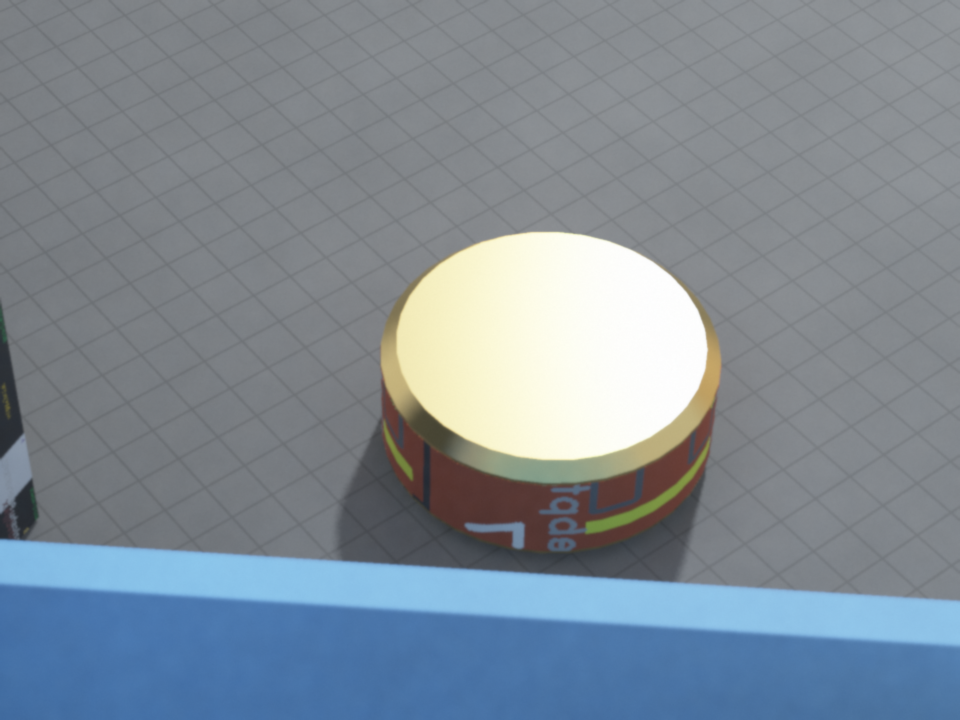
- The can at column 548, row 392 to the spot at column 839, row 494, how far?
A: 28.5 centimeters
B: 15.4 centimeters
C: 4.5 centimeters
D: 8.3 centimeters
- D
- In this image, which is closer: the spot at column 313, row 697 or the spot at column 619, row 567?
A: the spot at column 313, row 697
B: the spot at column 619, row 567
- A
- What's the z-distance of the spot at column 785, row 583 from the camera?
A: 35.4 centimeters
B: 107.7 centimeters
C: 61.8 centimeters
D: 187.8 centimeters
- C
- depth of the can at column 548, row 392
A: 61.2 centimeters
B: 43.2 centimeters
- A
